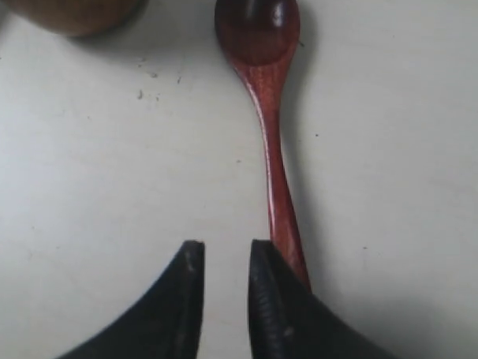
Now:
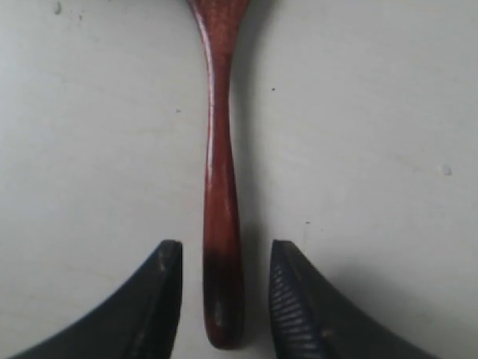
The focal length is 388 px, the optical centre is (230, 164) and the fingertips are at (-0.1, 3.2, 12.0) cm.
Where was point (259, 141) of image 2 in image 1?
[311, 180]
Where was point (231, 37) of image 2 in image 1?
[276, 97]
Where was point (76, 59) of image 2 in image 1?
[155, 130]
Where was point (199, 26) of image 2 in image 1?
[250, 93]
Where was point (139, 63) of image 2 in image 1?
[204, 127]
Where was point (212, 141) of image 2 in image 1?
[271, 181]
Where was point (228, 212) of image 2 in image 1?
[291, 239]
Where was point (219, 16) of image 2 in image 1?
[266, 83]
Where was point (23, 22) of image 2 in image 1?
[113, 107]
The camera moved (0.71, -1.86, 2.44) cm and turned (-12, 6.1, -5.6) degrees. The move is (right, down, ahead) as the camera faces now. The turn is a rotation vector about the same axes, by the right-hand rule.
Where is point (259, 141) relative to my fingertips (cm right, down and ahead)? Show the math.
Same point in image 1: (311, 180)
Lens distortion: small
Without the rotation = (311, 180) rotated by (12, -6.1, 5.6) degrees = (271, 104)
Parallax in y = 104 - 141 = -37 px
Pixels from centre = 104 - 164 = -60 px
Depth = (focal length * move down - pixels from centre * move ahead) / parallax = (388 * (-1.86) - (-60) * 2.44) / (-37) = (-721.68 - (-146.4)) / (-37) = -575.28 / (-37) = 15.5 cm
Right of the camera = (x - centre x) * depth / focal length = (259 - 230) * 15.5 / 388 = 1.2 cm
Down from the camera = (y - centre y) * depth / focal length = (141 - 164) * 15.5 / 388 = -0.9 cm
Offset = (right, down, depth) - fingertips = (1.2, -0.9, 15.5) - (-0.1, 3.2, 12.0) = (1.3, -4.1, 3.5) cm
Would the fingertips close on that exact spot? no
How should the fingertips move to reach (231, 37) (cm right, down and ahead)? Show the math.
Same point in image 1: (276, 97)
Lens distortion: small
Without the rotation = (276, 97) rotated by (12, -6.1, 5.6) degrees = (247, 13)
Parallax in y = 13 - 37 = -24 px
Pixels from centre = 13 - 164 = -151 px
Depth = (focal length * move down - pixels from centre * move ahead) / parallax = (388 * (-1.86) - (-151) * 2.44) / (-24) = (-721.68 - (-368.44)) / (-24) = -353.24 / (-24) = 14.7 cm
Right of the camera = (x - centre x) * depth / focal length = (231 - 230) * 14.7 / 388 = 0.0 cm
Down from the camera = (y - centre y) * depth / focal length = (37 - 164) * 14.7 / 388 = -4.8 cm
Offset = (right, down, depth) - fingertips = (0.0, -4.8, 14.7) - (-0.1, 3.2, 12.0) = (0.1, -8.0, 2.7) cm
Would the fingertips close on that exact spot? no
